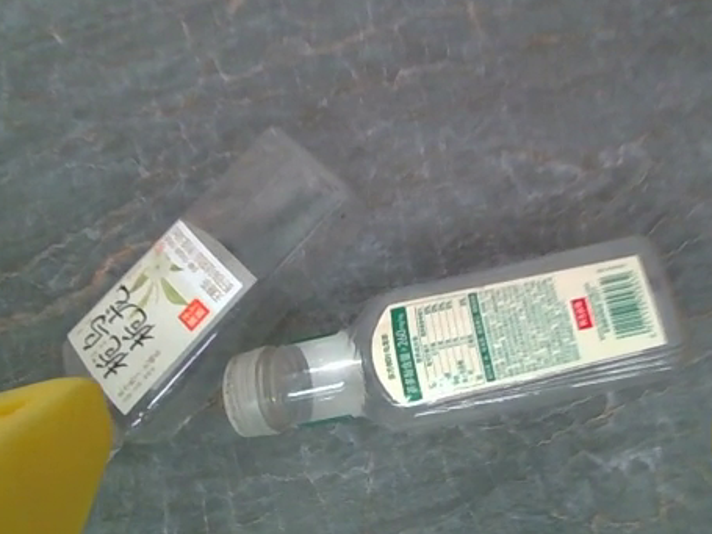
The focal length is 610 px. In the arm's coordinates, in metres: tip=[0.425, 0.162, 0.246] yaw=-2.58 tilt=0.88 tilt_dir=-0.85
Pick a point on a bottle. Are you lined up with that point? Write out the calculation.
Bottle: at (557, 328)
Where the gripper would land if lowered straight down: (500, 432)
Error right in the image ≈ 0.030 m
Error up in the image ≈ 0.038 m
Image right, in the arm's axes = (cos(yaw), sin(yaw)) = (cos(-2.58), sin(-2.58)) = (-0.846, -0.533)
Image up, in the arm's axes = (-sin(yaw), cos(yaw)) = (0.533, -0.846)
Move = error right × image right + error up × image up = 0.030 × (-0.846, -0.533) + 0.038 × (0.533, -0.846) = (-0.005, -0.048) m
Goal = tip + move = (0.425, 0.162) + (-0.005, -0.048) = (0.420, 0.114) m
Distance to move = √((-0.005)² + (-0.048)²) = 0.048 m
Lined up (within 0.02 m)? 0.048 ≥ 0.02, so no
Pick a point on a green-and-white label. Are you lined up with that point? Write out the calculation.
Green-and-white label: at (509, 332)
Where the gripper would land if lowered straight down: (500, 432)
Error right in the image ≈ 0.010 m
Error up in the image ≈ 0.036 m
Image right, in the arm's axes = (cos(yaw), sin(yaw)) = (cos(-2.58), sin(-2.58)) = (-0.846, -0.533)
Image up, in the arm's axes = (-sin(yaw), cos(yaw)) = (0.533, -0.846)
Move = error right × image right + error up × image up = 0.010 × (-0.846, -0.533) + 0.036 × (0.533, -0.846) = (0.011, -0.036) m
Goal = tip + move = (0.425, 0.162) + (0.011, -0.036) = (0.436, 0.126) m
Distance to move = √(0.011² + (-0.036)²) = 0.038 m
Lined up (within 0.02 m)? 0.038 ≥ 0.02, so no
